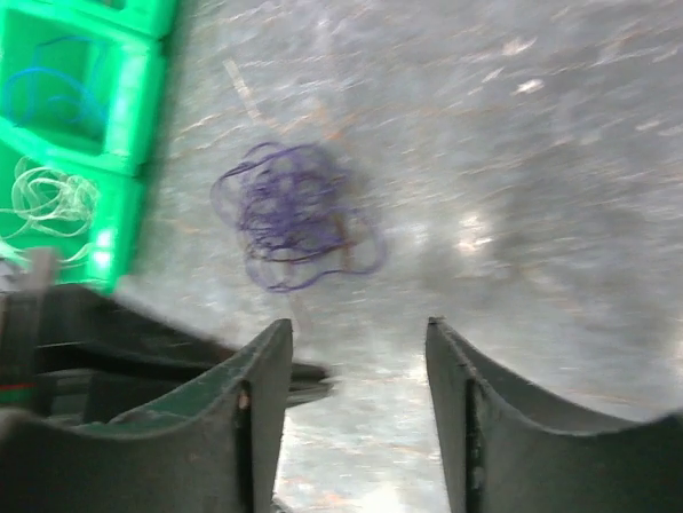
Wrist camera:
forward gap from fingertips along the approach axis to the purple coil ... 7.4 inches
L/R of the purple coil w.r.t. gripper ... left
